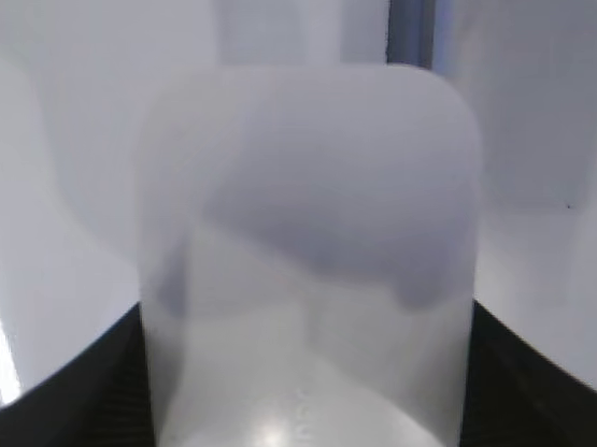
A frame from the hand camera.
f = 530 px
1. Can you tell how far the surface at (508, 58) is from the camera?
17.6 centimeters
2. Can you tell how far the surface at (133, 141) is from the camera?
18.0 centimeters
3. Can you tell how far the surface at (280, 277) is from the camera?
9.6 centimeters
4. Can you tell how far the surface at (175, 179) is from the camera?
9.4 centimeters
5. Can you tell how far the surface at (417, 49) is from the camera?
17.1 centimeters
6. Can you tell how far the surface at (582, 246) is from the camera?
20.4 centimeters
